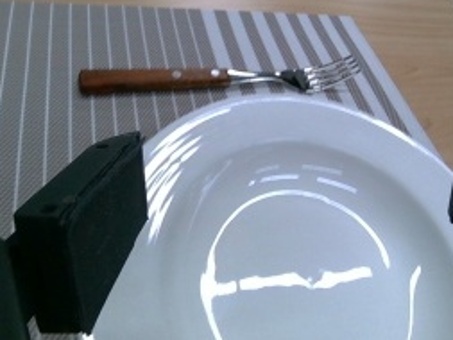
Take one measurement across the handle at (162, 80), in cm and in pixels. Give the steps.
Physical size ≈ 9.7 cm
Edge pixels: (79, 82), (229, 80)
Apparent size = √((229 - 79)² + (82 - 80)²) = 150 px
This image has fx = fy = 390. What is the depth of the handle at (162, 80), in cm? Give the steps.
Depth = focal length × physical size / apparent size = 390 × 9.7 / 150 = 25.2 cm
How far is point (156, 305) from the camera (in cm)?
15.7
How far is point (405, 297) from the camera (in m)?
0.20
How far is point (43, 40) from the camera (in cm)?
27.0
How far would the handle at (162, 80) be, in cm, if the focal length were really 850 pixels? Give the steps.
Depth = focal length × physical size / apparent size = 850 × 9.7 / 150 = 55.0 cm
